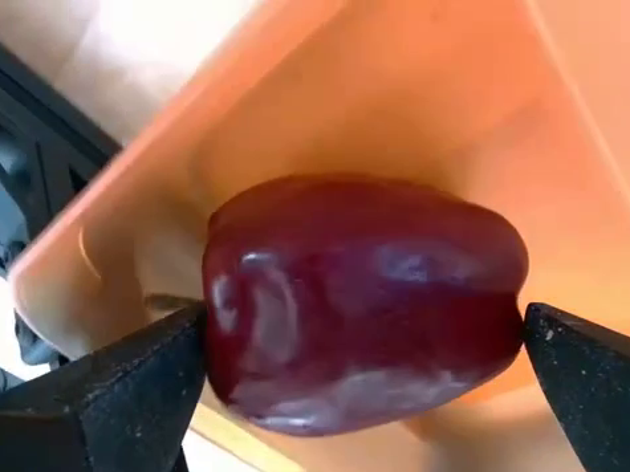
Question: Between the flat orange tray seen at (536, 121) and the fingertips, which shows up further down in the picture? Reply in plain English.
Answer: In the picture, the fingertips appear further down.

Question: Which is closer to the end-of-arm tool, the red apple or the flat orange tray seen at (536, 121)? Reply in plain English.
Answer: Closer one's the red apple.

